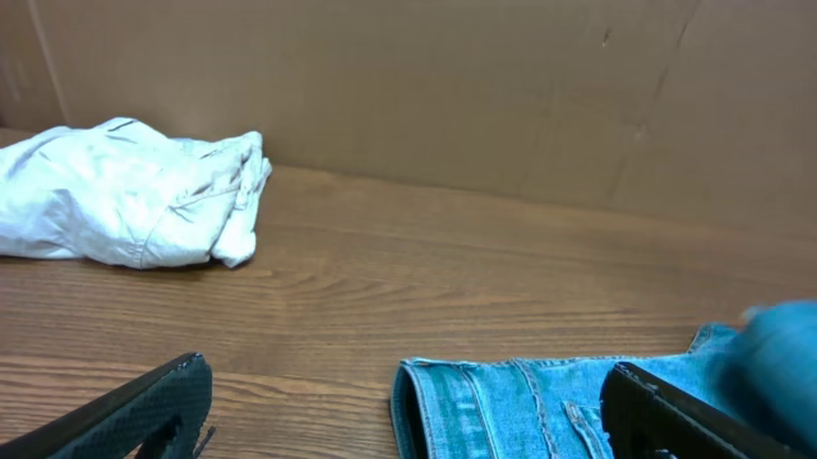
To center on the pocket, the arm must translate right.
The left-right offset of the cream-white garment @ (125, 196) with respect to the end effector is 0.251m to the left.
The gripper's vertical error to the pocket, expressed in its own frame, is 0.157m down.
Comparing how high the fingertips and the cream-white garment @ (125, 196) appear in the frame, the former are lower.
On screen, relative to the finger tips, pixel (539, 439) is lower.
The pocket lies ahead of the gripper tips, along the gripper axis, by 0.121m.
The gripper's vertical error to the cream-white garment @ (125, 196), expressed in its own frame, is 0.060m down.
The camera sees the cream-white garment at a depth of 0.361m.
